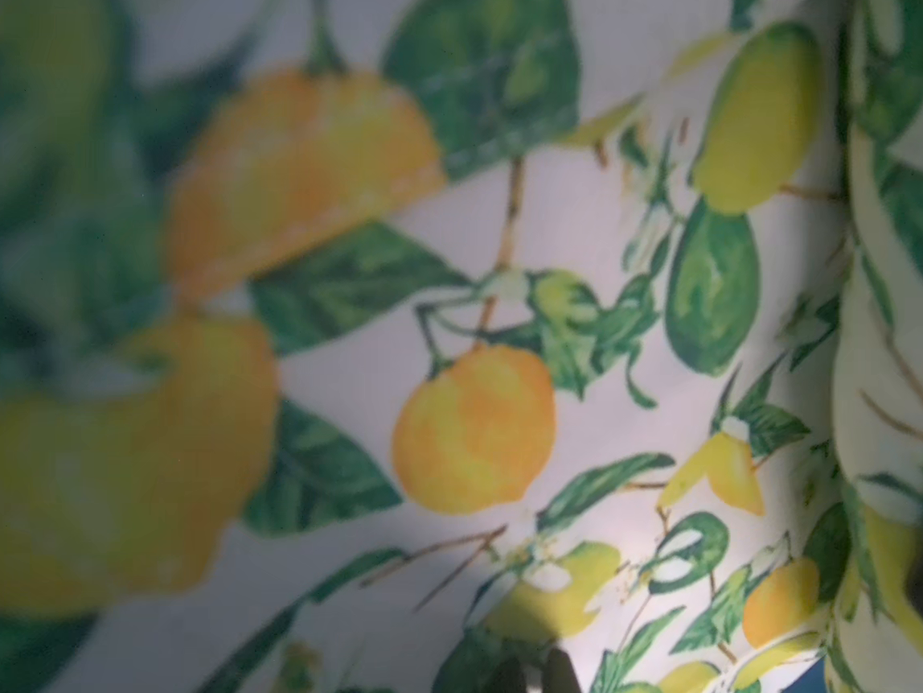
The left-right offset of the lemon cloth at pixel <450, 247> with respect to the end effector is 0.8 centimetres left.
From the wrist cam's viewpoint, getting the tool on the lemon cloth at pixel <450, 247> means going up.
